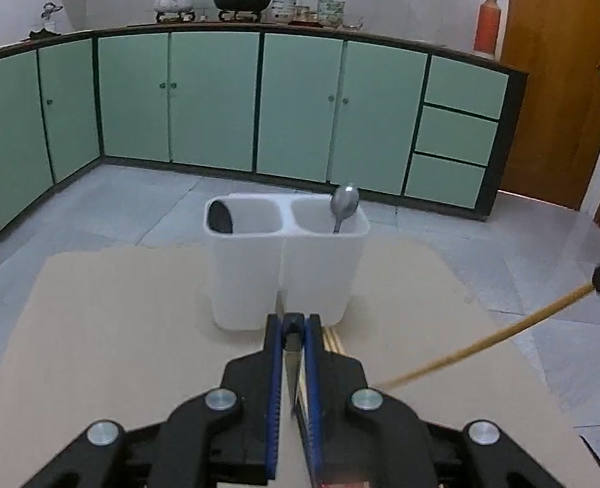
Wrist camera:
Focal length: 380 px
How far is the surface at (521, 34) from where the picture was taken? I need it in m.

1.666

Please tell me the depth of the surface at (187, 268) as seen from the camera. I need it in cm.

46.7

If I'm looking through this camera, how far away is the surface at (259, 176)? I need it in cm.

188.3

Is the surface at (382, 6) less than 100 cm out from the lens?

No

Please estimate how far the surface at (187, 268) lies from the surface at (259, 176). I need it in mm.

1465

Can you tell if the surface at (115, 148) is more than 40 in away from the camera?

Yes

